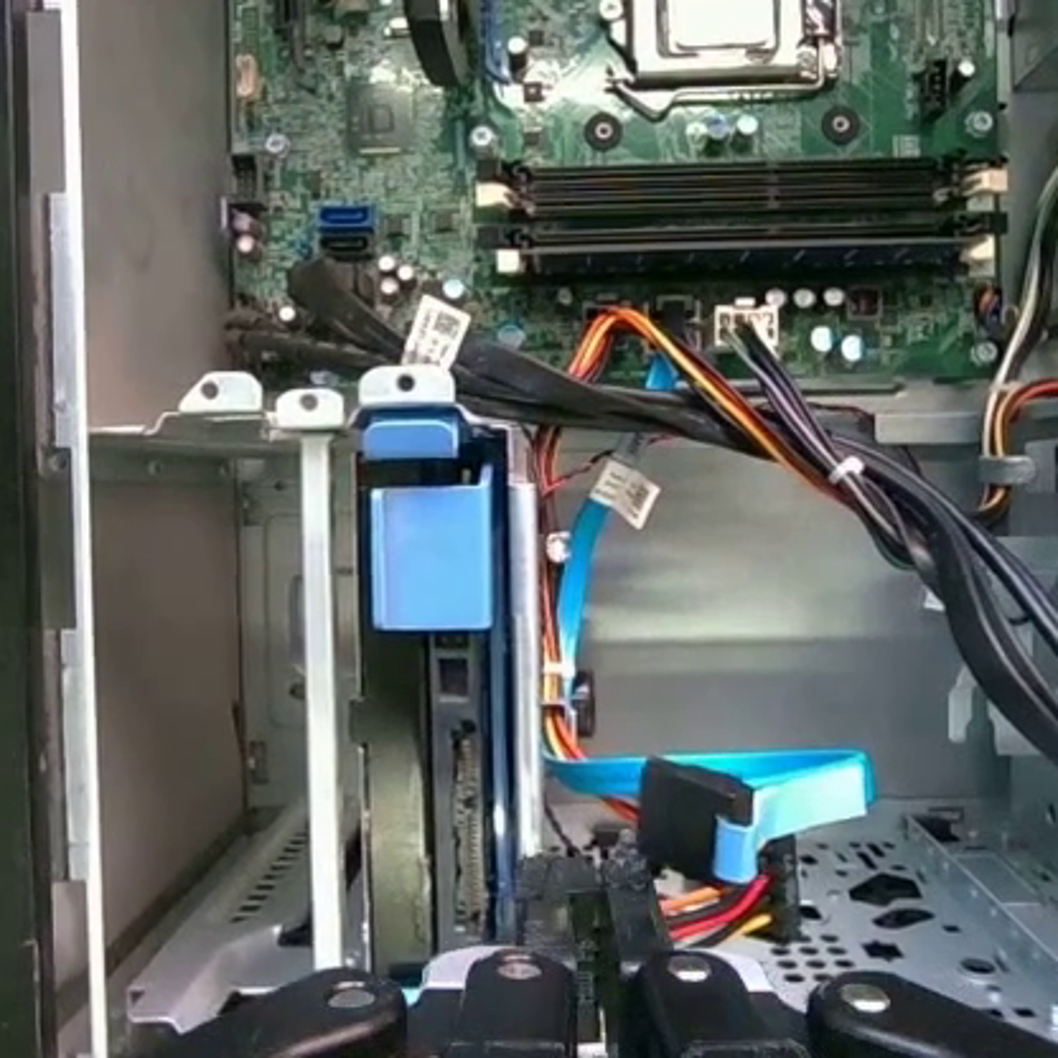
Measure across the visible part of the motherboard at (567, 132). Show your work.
Physical size ≈ 24.6 cm
Opposite edges: (230, 132), (1000, 132)
Size in pixels = 1000 - 230 = 770 px
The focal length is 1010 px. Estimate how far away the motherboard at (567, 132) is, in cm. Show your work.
Depth = focal length × physical size / size in pixels = 1010 × 24.6 / 770 = 32.3 cm
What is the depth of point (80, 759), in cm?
17.6
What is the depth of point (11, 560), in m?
0.169
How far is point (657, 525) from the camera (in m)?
0.341
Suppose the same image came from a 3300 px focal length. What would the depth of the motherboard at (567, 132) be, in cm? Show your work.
Depth = focal length × physical size / size in pixels = 3300 × 24.6 / 770 = 105.4 cm
